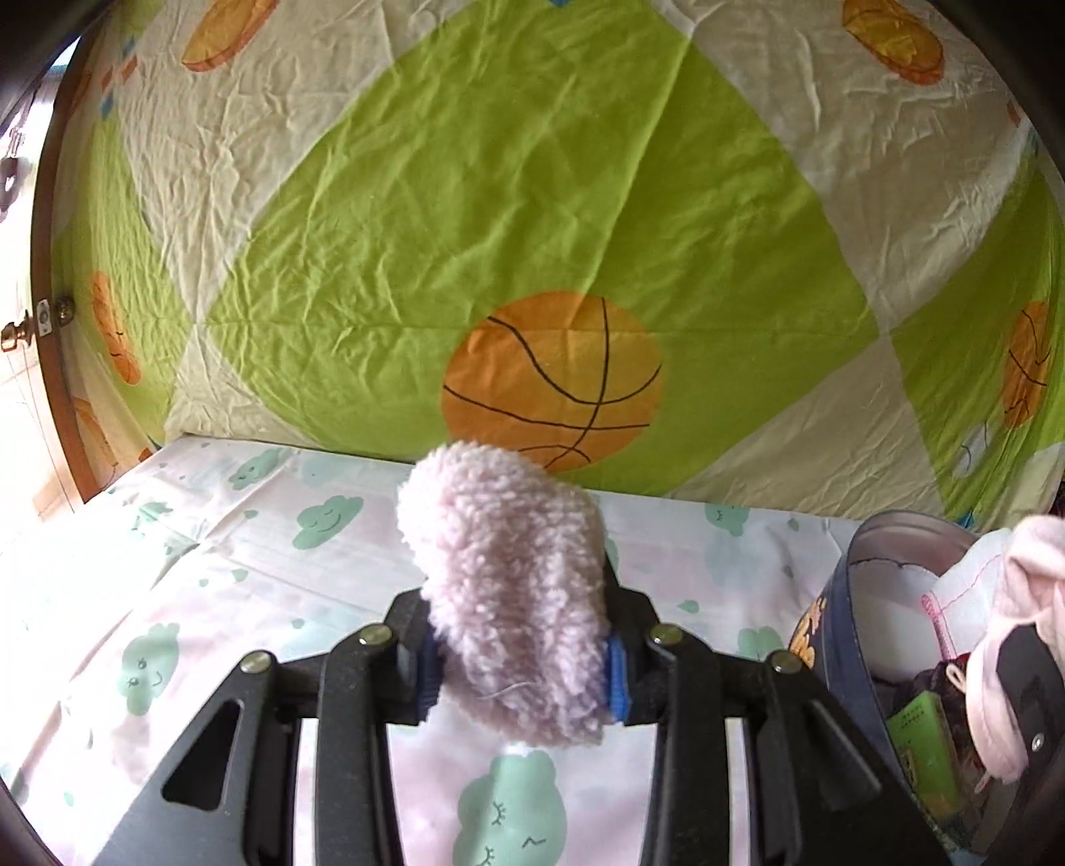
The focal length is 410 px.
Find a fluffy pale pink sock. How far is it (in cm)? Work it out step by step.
Location: (512, 587)
Opposite edges: (430, 604), (605, 582)
Size in the image = √((605 − 430)² + (604 − 582)²) = 176 px
Physical size ≈ 4.0 cm
Depth = focal length × physical size / size in the image = 410 × 4.0 / 176 = 9.3 cm
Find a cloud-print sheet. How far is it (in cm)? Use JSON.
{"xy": [220, 567], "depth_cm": 21.5}
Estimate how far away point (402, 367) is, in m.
0.267
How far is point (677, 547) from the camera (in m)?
0.267
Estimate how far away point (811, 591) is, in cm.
22.1
